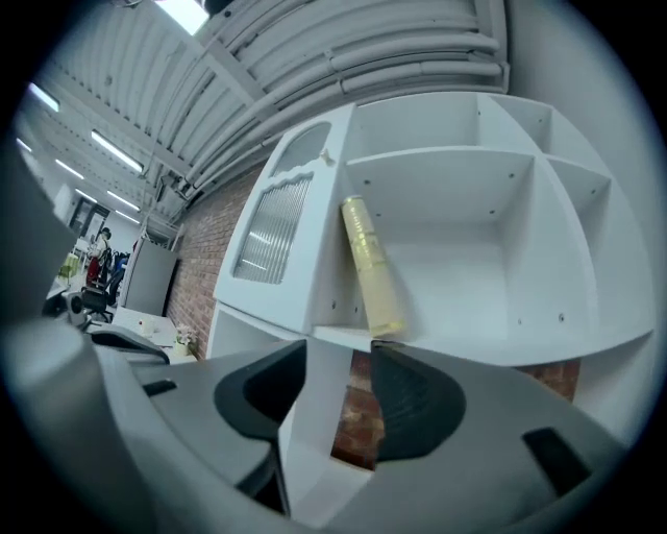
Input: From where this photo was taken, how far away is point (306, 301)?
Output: 20.8 cm.
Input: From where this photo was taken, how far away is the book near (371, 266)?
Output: 20.7 cm.
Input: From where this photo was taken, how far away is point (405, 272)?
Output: 41.0 cm.
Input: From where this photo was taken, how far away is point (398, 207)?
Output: 37.9 cm.
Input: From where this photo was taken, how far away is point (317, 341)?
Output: 22.9 cm.
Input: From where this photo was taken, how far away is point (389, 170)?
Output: 28.4 cm.
